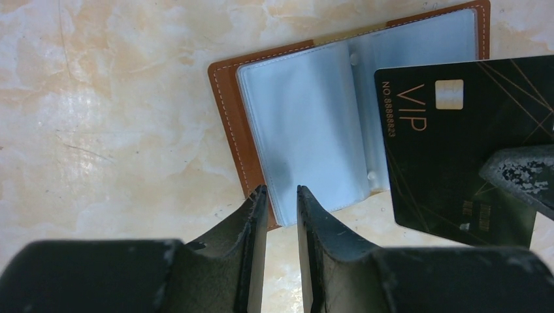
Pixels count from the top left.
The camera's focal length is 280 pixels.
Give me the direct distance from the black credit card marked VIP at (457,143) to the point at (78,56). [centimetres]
I get 17.3 cm.
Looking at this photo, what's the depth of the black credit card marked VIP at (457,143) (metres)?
I'd say 0.107 m.
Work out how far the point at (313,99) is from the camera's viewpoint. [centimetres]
Depth: 15.5 cm.
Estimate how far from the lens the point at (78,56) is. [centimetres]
Close to 13.4 cm.
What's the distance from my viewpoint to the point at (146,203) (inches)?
The depth is 6.4 in.
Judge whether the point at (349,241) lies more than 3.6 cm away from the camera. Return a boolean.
True
